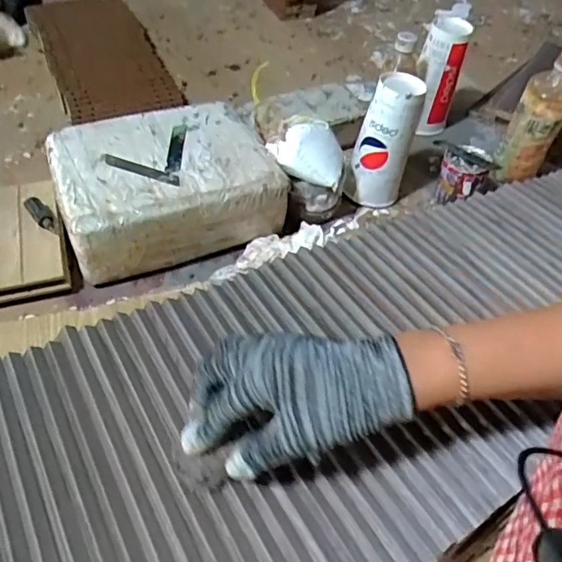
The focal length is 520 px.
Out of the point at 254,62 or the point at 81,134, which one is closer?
the point at 81,134

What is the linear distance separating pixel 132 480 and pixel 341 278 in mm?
270

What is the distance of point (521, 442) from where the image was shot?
40.3 centimetres

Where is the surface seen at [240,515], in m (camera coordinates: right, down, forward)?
(-0.028, 0.161, 0.356)

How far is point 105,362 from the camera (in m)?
0.445

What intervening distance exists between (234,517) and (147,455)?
8.0 cm

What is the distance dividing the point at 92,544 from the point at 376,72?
98.4 centimetres

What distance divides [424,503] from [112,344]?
28.5 cm

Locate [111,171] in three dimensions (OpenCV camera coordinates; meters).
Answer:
(-0.202, -0.130, 0.617)

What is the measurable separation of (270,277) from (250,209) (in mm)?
147

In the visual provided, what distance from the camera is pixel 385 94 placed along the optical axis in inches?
25.91

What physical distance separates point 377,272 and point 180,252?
0.252m

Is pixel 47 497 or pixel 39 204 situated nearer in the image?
pixel 47 497

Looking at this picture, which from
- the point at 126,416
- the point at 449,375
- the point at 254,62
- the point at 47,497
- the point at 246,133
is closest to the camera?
the point at 449,375

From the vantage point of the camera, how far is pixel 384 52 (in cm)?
110.3

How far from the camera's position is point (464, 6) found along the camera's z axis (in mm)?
1268

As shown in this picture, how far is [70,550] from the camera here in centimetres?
34.1

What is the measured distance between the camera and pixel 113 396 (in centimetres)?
42.2

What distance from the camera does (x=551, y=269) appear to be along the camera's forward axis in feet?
1.814

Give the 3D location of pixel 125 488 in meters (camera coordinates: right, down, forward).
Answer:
(-0.111, 0.148, 0.369)

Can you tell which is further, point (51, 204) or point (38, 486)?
point (51, 204)

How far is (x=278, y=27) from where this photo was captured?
112.4cm

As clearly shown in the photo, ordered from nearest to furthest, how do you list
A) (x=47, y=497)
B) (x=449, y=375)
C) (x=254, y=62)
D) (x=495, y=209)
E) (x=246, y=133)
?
(x=449, y=375) → (x=47, y=497) → (x=495, y=209) → (x=246, y=133) → (x=254, y=62)
